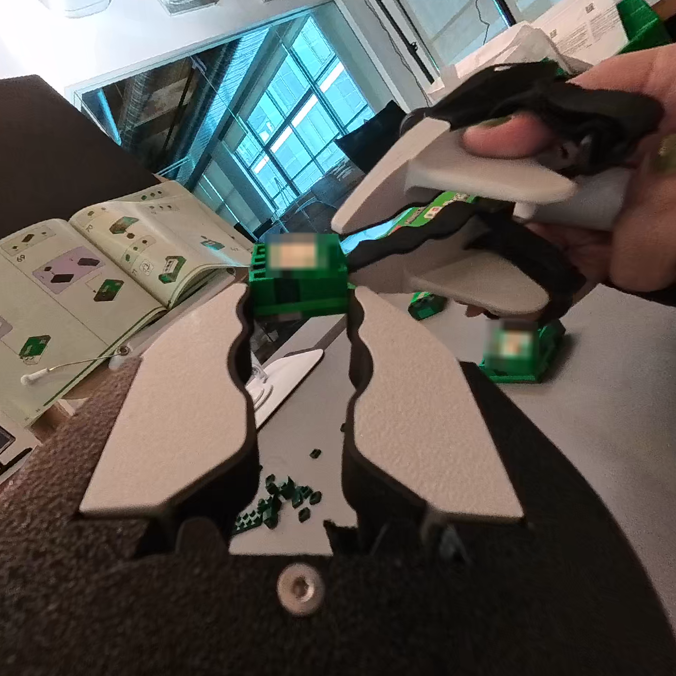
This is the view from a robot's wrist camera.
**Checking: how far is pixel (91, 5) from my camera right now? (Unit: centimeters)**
231.0 cm

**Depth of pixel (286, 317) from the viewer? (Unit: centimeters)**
12.8 cm

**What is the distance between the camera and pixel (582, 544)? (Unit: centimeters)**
6.5 cm

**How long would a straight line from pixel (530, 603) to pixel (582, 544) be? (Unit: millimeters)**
17 mm

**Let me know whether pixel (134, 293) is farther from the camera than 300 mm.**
yes

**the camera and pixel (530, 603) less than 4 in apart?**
yes

